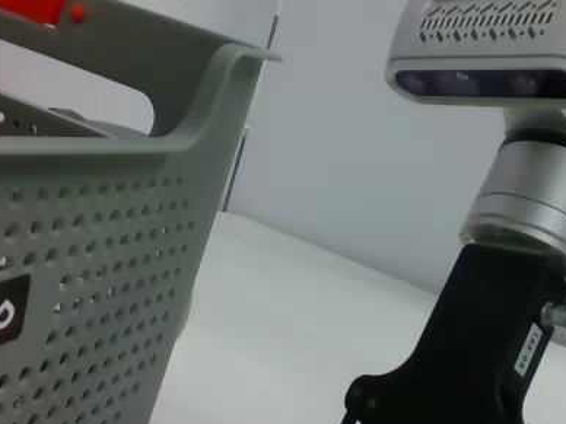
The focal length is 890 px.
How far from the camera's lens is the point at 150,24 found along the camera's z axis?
425mm

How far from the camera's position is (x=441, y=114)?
0.863 metres

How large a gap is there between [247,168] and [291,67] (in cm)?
11.4

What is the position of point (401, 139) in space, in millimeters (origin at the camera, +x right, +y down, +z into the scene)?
(117, -72, 879)

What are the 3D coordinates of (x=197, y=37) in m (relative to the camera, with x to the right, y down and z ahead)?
(-0.039, -0.080, 0.413)

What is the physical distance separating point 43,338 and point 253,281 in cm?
44.6

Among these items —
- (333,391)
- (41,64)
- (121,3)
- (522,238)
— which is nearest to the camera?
(522,238)

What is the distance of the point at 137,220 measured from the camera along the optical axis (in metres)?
0.317

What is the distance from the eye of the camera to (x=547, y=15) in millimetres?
304

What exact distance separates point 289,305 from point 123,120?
0.694ft

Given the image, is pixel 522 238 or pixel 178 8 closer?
pixel 522 238

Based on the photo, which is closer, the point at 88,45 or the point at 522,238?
the point at 522,238

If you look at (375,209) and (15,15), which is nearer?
(15,15)

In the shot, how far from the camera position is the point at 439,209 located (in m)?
0.874

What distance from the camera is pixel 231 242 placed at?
835mm

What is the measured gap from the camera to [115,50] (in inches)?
17.13

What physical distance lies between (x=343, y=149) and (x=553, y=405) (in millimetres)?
356

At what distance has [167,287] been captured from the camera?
1.181 ft

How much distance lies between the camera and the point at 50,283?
28.1cm

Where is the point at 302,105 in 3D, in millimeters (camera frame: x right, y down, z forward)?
(20, -108, 911)

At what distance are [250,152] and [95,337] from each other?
0.627 meters

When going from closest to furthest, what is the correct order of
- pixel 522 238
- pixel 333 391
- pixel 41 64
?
pixel 522 238 → pixel 333 391 → pixel 41 64

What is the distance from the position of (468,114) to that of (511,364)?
0.566 metres
